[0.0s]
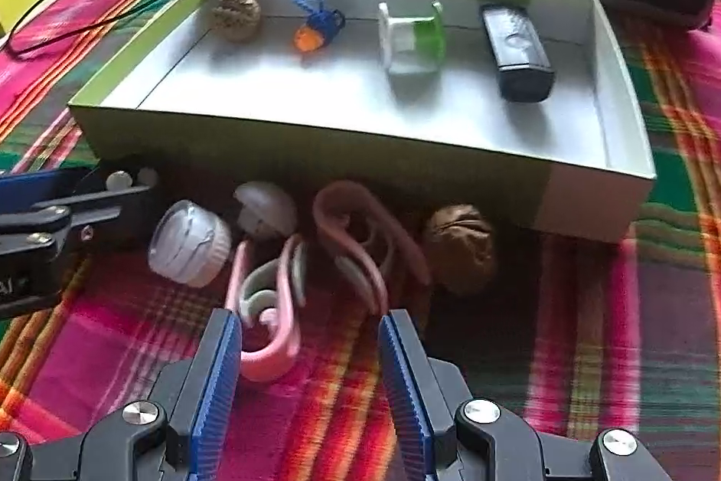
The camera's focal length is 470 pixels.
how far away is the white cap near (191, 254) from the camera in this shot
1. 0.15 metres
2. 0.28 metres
1
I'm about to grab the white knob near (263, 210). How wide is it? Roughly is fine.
0.02 metres
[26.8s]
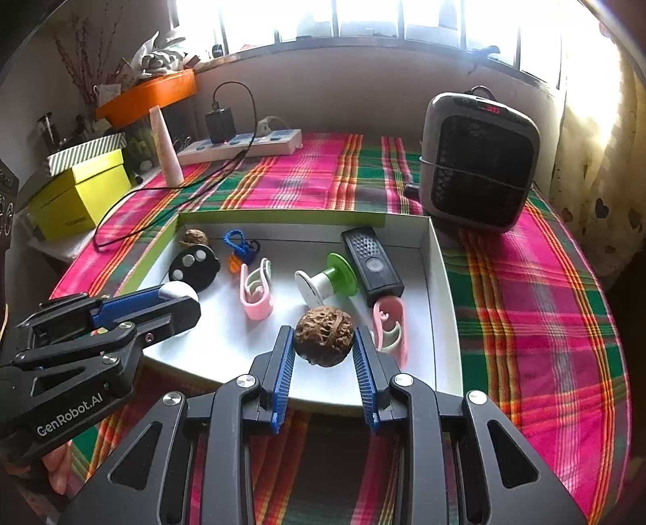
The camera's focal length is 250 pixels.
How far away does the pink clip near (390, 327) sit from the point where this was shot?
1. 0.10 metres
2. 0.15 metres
2
